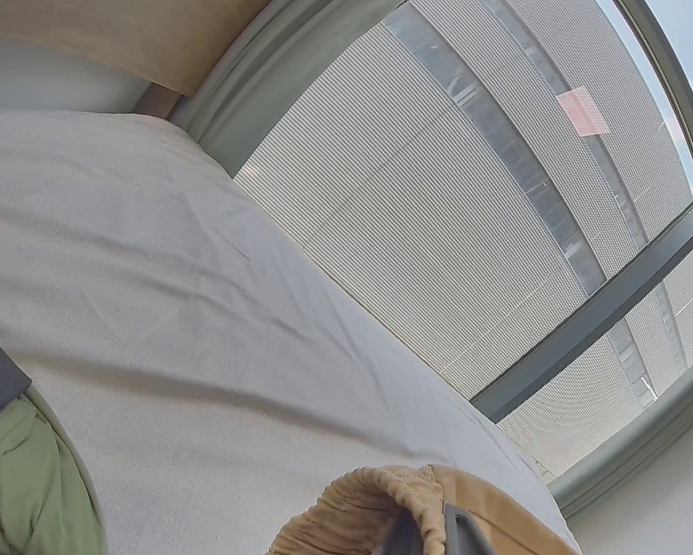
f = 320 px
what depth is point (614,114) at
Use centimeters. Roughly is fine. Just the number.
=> 93
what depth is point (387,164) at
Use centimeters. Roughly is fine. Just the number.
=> 104
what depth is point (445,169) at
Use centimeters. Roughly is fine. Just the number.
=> 104
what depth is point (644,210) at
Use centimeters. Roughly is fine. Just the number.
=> 102
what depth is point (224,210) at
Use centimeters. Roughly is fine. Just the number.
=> 75
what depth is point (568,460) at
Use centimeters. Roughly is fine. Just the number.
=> 124
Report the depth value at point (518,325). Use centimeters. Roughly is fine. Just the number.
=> 118
